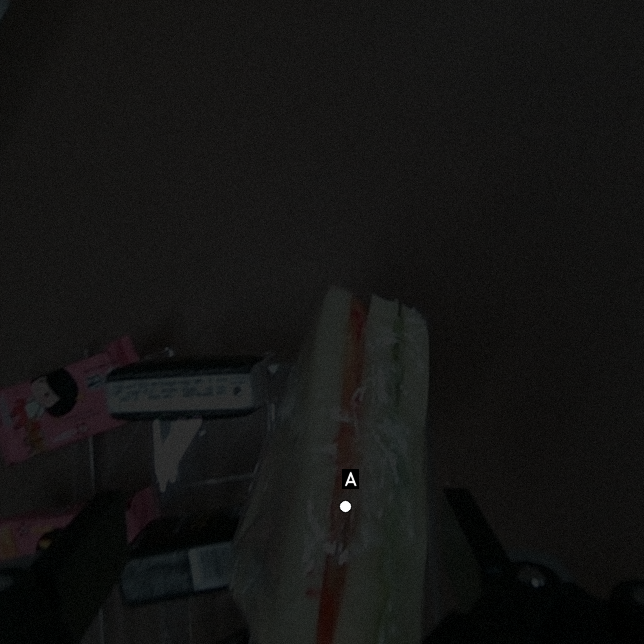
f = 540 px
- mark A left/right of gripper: Right.
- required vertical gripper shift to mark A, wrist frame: 1.2 cm down.
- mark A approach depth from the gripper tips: 1.5 cm.
